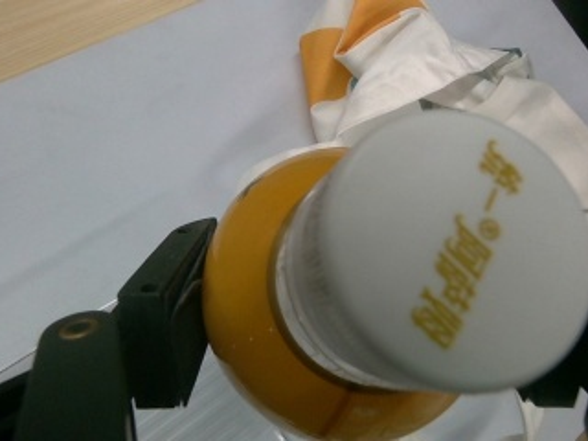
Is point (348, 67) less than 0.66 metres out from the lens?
yes
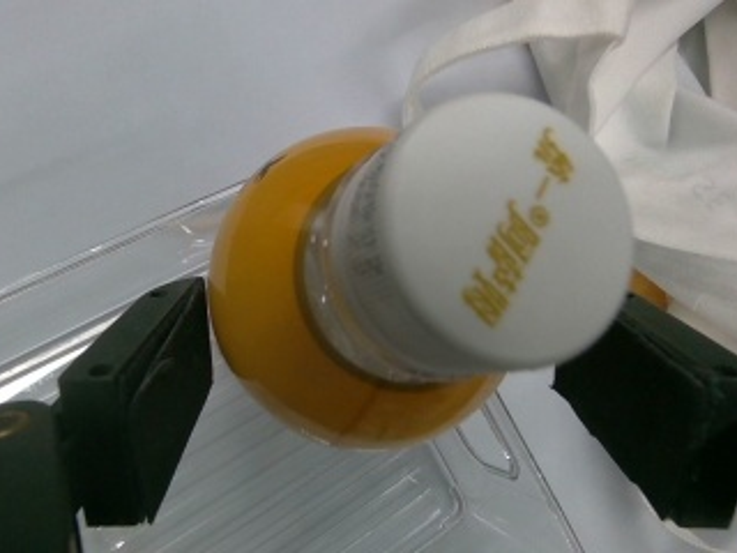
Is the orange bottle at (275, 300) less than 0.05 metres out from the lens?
no
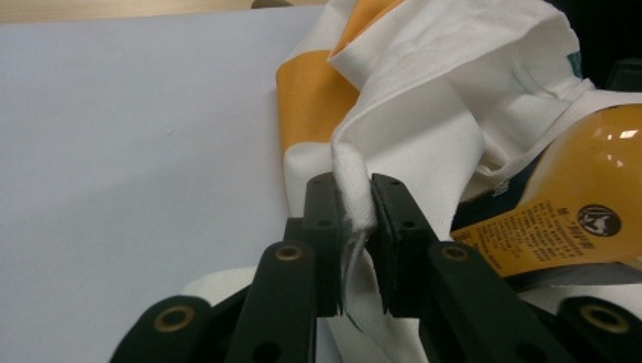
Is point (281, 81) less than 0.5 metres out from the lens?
yes
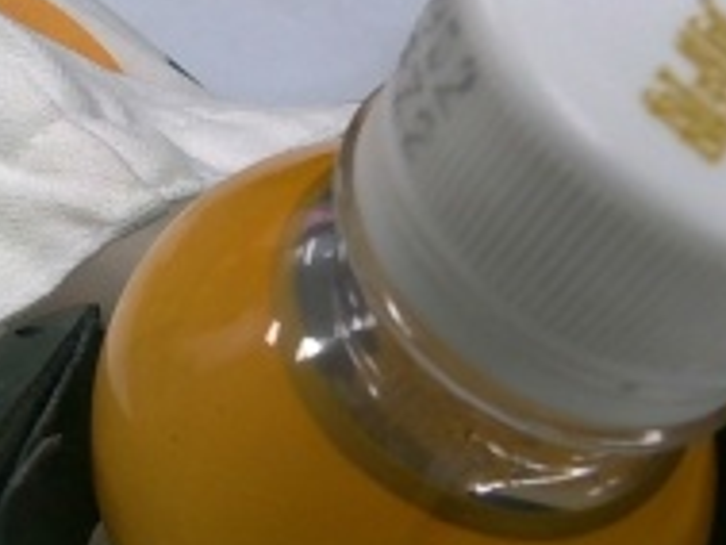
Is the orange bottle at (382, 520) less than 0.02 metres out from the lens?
no
